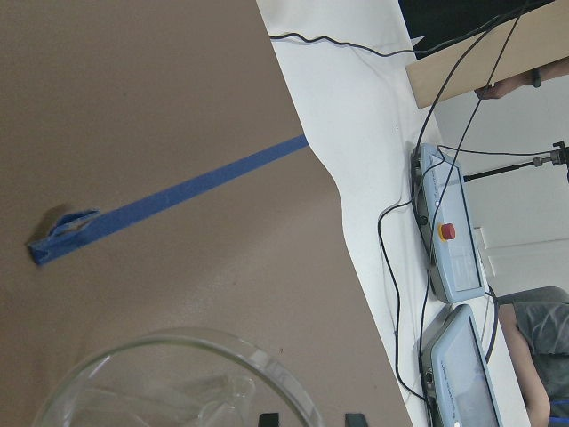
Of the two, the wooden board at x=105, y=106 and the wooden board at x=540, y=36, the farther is the wooden board at x=540, y=36.
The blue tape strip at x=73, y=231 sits 184 millimeters from the camera.
